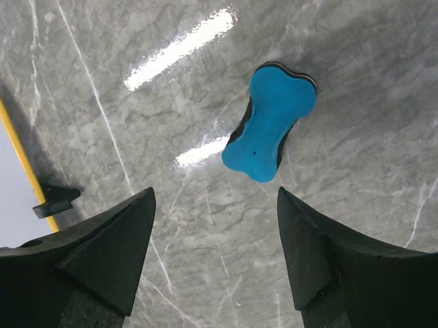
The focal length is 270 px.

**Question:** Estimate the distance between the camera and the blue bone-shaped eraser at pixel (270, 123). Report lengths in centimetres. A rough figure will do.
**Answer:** About 16cm.

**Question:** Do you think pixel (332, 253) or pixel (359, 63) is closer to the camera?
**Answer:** Pixel (332, 253).

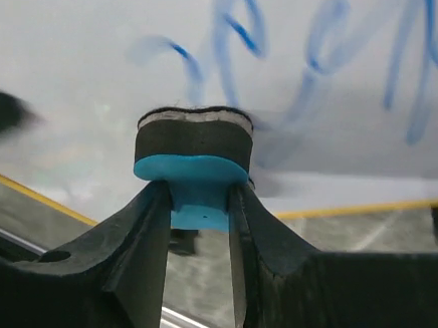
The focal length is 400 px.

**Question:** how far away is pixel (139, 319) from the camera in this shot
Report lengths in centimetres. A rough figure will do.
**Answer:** About 9cm.

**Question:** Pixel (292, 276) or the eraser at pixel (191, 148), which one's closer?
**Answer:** Pixel (292, 276).

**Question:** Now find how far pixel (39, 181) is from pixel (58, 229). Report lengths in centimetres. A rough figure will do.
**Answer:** About 20cm.

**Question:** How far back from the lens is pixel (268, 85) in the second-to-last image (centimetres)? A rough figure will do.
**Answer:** About 15cm.

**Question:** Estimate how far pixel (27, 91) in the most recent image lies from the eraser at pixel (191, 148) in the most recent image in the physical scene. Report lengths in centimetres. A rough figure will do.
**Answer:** About 6cm.

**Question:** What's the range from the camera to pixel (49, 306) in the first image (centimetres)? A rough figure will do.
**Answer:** About 6cm.

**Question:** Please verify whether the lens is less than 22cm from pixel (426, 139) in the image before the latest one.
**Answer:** Yes.

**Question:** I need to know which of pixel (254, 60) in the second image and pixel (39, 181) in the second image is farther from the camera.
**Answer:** Pixel (39, 181) in the second image.

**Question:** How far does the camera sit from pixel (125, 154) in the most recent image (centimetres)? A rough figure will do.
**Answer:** About 16cm.

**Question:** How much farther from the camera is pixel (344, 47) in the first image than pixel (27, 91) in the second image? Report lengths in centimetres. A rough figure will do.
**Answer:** 2cm.

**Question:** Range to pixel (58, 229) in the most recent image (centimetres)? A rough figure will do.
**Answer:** About 37cm.

